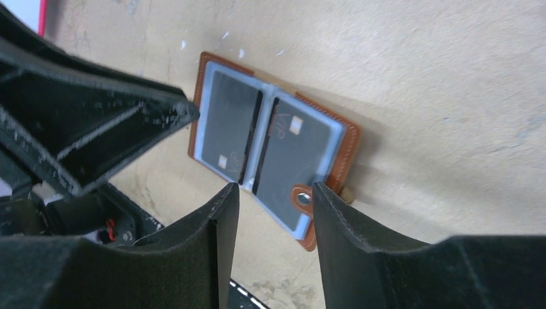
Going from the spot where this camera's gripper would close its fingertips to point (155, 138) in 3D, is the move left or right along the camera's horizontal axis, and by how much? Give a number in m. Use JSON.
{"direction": "left", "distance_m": 0.074}

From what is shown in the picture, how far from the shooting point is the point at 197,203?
30.5cm

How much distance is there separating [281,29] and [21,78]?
14.8 centimetres

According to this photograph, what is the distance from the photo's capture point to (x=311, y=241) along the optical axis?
20.0 cm

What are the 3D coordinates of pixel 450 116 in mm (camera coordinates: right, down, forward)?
(94, -23, 151)

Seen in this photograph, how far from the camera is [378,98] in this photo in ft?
0.557

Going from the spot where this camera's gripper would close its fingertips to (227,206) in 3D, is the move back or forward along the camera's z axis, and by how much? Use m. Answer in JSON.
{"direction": "back", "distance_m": 0.038}

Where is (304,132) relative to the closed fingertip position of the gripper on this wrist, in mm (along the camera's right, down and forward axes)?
(19, -33, 34)

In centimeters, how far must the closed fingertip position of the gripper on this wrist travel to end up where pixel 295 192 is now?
4.8

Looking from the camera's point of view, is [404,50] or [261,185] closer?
[404,50]

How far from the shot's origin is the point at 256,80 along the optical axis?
0.680 feet

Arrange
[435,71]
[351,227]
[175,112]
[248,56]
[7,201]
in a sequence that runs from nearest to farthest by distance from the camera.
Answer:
[351,227]
[435,71]
[175,112]
[248,56]
[7,201]

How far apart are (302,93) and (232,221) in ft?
0.363

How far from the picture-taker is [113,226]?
16.53 inches

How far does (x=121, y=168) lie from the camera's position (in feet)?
0.531

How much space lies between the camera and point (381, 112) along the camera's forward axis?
17.1 centimetres

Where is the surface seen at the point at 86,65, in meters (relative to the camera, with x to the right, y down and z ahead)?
(-0.122, -0.060, 0.176)

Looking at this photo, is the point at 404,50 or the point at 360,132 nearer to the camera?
the point at 404,50

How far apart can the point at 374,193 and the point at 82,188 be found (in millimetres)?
174

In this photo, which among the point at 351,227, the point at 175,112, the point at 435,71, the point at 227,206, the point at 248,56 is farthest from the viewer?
the point at 248,56

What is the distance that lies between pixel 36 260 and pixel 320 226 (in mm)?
104

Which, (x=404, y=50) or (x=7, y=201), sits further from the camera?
(x=7, y=201)

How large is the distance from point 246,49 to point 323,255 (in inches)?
6.56

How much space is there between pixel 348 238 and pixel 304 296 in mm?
200

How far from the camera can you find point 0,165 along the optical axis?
0.434ft

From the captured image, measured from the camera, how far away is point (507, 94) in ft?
0.443

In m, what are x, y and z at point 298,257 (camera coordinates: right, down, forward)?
(0.017, 0.085, 0.240)
